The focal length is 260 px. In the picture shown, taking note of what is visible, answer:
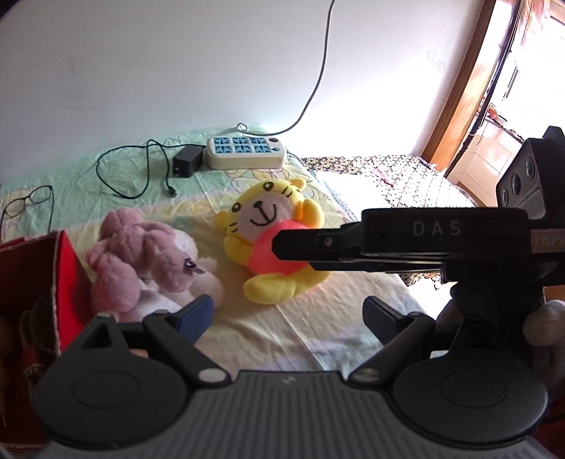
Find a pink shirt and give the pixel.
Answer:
(268, 240)

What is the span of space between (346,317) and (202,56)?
60.0 centimetres

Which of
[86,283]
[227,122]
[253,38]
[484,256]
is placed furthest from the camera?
[227,122]

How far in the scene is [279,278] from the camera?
0.295 m

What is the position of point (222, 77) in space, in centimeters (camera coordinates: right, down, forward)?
(-16.7, -37.8, 53.5)

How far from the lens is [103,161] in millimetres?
458

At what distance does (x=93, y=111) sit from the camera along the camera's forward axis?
0.414 metres

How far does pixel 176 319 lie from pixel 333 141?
2.892ft

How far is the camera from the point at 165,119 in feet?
1.769

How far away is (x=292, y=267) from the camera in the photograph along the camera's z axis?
303 mm

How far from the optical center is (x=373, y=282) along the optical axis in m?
0.386

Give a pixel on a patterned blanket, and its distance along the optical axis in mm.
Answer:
(388, 177), 920 mm

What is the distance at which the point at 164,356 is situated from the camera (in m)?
0.071

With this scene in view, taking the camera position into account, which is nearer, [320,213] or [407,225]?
[407,225]

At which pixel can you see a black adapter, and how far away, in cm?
(187,161), 45.0 cm

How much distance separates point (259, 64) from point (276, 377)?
26.77 inches

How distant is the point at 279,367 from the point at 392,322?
0.678ft

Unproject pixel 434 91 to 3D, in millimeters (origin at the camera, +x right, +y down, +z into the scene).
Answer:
(631, -638, 913)

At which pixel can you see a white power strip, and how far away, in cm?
(245, 152), 51.3 cm

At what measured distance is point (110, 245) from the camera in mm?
219

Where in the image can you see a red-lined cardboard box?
(53,282)

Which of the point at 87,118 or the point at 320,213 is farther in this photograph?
the point at 87,118
